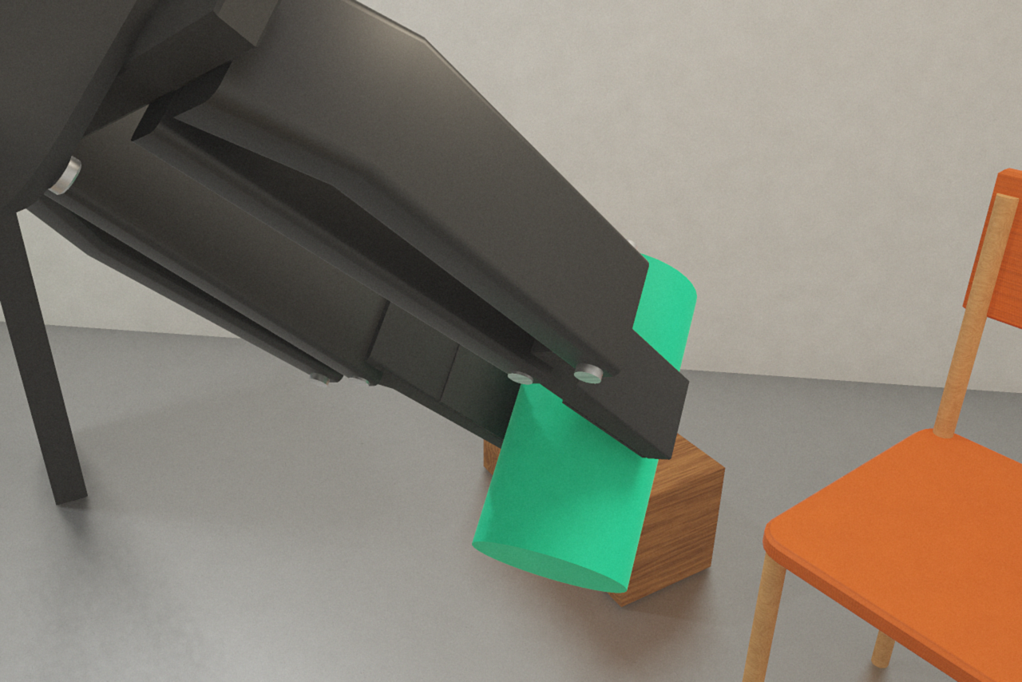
Q1. Identify the one closer to the camera: pixel x=208, y=400 or pixel x=516, y=503. Tell me briefly.
A1. Closer: pixel x=516, y=503

Q2. Find the depth of pixel x=241, y=323. [cm] Tell me briefly.
A2. It's roughly 18 cm from the lens.

Q3. What margin of depth does pixel x=870, y=97 have over pixel x=33, y=69, in cm? Tell me briefly.
A3. Roughly 194 cm.

Q4. Which is farther away in this picture, pixel x=543, y=116 or pixel x=730, y=526? Tell me briefly.
A4. Farther: pixel x=543, y=116

Q5. how far is it pixel x=208, y=400 to pixel x=870, y=97
[cm] Tell me briefly.
A5. It's about 175 cm.

Q6. Distance from pixel x=730, y=526 to pixel x=33, y=69, in cm? Tell me briefly.
A6. 184 cm

